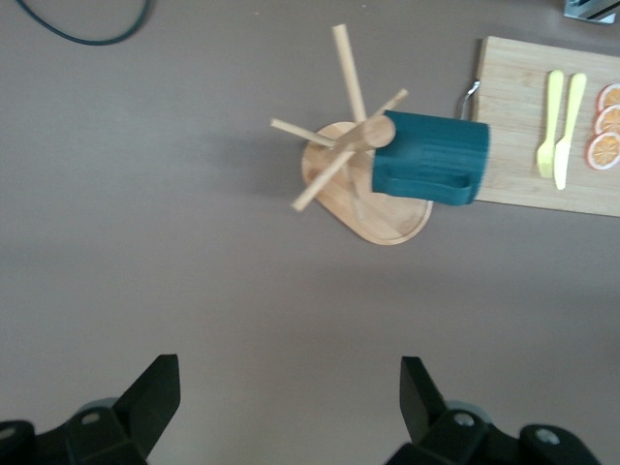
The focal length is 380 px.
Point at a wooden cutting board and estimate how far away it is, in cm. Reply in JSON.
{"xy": [513, 70], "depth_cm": 55.9}
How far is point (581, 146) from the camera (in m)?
0.585
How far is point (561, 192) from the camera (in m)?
0.595
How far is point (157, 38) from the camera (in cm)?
52.5
